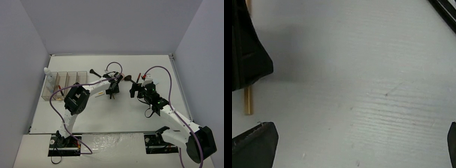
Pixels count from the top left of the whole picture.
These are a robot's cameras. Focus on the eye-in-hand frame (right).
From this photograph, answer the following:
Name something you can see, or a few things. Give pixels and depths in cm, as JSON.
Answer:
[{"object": "black-handled fan brush", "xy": [453, 18], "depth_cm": 26.3}]

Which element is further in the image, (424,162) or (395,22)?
(395,22)

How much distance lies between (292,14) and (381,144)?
165mm

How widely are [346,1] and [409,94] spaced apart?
0.385ft

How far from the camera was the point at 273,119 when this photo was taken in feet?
0.977

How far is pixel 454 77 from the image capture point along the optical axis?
26.2cm

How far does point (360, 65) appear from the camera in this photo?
0.287 metres

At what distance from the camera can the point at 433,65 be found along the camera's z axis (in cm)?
26.9

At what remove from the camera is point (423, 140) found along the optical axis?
25.7cm

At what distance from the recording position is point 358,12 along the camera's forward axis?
300 mm

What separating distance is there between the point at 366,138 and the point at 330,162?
4.0cm

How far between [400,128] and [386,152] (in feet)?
0.081

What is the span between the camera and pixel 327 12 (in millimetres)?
310

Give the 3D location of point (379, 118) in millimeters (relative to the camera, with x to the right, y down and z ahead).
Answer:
(33, 32, 271)

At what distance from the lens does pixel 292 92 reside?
0.299m

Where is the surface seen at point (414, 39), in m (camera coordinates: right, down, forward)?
(0.067, -0.042, 0.279)

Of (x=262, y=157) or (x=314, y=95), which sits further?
(x=314, y=95)

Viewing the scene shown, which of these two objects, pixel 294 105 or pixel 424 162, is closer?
pixel 424 162
